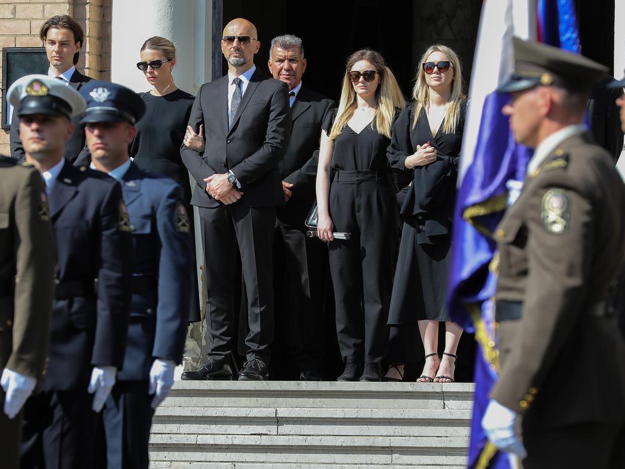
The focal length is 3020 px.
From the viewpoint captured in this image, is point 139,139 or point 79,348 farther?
point 139,139

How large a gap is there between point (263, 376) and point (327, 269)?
140 inches

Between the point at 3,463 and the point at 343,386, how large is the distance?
717 cm

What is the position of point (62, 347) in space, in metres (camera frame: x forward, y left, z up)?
(11.37, 0.94, -0.43)

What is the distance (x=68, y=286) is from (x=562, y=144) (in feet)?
11.0

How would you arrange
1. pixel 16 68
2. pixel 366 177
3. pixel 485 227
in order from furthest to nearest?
pixel 16 68 > pixel 366 177 > pixel 485 227

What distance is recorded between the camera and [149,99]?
1872 cm

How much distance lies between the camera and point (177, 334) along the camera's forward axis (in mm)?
11935

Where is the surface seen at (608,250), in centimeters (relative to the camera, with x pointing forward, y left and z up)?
(841, -82, -4)

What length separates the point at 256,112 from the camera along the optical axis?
18312 millimetres

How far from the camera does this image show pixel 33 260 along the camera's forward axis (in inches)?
413

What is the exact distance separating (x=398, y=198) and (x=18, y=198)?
814cm

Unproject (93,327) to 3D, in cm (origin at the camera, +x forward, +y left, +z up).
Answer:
(1147, 83, -36)

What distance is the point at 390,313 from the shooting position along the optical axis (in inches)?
718

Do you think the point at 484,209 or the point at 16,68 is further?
the point at 16,68

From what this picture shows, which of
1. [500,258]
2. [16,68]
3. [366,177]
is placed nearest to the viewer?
[500,258]

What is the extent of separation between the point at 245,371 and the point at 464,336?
2864mm

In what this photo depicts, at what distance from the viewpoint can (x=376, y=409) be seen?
55.5 ft

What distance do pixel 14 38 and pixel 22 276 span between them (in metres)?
12.7

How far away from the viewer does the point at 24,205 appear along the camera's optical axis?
34.7 feet

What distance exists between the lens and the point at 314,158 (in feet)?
63.3

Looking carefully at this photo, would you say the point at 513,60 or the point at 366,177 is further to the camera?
the point at 366,177

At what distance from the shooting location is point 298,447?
54.0 feet
